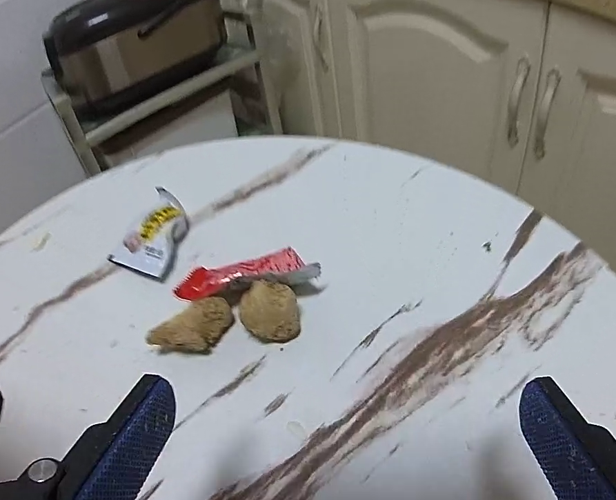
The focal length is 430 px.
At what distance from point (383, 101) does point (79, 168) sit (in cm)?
78.7

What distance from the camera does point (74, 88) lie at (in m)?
0.681

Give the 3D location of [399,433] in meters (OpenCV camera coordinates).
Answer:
(0.037, 0.075, 0.161)

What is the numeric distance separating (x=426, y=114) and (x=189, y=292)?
1.987 ft

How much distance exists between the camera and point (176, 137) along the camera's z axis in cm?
86.3

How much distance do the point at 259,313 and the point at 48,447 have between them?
13.6 centimetres

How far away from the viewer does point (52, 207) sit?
1.070 ft

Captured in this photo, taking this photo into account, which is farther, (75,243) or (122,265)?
(75,243)

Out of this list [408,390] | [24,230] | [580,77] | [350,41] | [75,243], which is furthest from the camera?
[350,41]

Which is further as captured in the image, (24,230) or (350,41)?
(350,41)

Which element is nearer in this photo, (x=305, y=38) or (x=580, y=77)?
(x=580, y=77)

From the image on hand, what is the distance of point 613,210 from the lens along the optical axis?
485mm

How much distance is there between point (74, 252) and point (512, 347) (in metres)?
0.283

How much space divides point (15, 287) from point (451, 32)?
619 millimetres

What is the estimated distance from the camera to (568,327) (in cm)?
17.7

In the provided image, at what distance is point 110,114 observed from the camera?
0.733 metres

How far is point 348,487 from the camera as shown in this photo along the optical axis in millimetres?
148

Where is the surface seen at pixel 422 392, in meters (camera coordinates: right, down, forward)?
(0.049, 0.061, 0.171)

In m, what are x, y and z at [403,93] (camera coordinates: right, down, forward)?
(0.165, -0.279, 0.709)

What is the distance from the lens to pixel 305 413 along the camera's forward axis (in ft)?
0.570

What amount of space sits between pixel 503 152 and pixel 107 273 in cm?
57.7

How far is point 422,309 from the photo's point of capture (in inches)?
7.89

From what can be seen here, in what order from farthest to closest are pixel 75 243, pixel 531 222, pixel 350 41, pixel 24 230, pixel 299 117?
pixel 299 117 > pixel 350 41 > pixel 24 230 > pixel 75 243 > pixel 531 222
